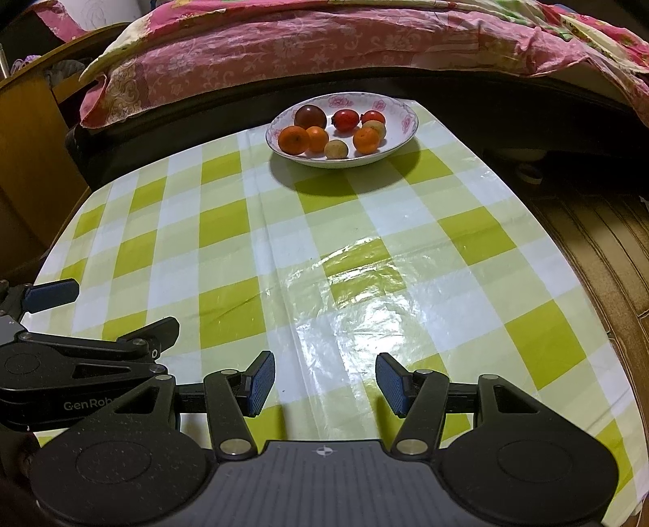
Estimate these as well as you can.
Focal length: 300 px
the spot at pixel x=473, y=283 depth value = 21.2 cm.
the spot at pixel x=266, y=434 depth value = 17.2 cm.
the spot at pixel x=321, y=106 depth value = 36.4 cm.
